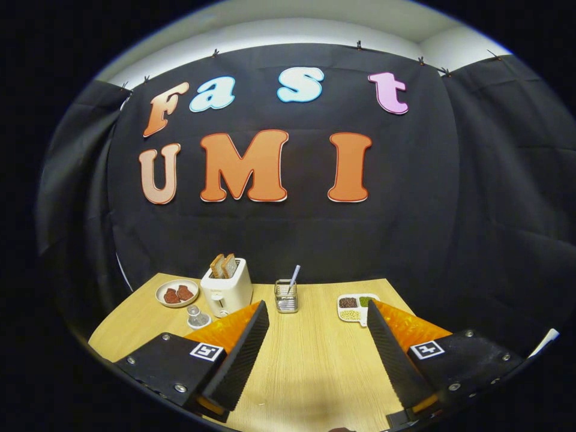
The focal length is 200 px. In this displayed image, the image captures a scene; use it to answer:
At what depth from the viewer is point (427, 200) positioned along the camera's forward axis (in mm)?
677

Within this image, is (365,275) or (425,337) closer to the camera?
(425,337)

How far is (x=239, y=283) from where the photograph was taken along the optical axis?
1.881ft

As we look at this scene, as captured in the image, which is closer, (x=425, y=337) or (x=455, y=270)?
(x=425, y=337)

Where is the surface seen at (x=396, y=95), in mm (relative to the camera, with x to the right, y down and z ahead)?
(449, -634, 613)

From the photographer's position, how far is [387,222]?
0.715 m

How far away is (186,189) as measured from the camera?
2.563ft

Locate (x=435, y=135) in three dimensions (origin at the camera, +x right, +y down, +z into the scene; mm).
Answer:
(634, -431, 619)

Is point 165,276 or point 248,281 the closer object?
point 248,281

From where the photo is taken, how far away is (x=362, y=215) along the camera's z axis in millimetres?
720

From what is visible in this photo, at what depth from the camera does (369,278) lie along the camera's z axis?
0.767 meters

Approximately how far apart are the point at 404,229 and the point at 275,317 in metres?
0.639

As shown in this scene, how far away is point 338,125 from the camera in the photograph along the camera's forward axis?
0.668m

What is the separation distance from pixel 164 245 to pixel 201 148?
569 millimetres

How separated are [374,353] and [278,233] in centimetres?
58.5

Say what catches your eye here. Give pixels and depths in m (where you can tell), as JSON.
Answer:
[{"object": "compartment tray", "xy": [356, 306], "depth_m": 0.558}, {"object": "small glass", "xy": [195, 317]}, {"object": "wire holder", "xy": [286, 296]}, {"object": "white toaster", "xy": [226, 289], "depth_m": 0.513}]

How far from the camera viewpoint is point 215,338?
0.280ft

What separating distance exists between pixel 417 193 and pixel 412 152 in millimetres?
203
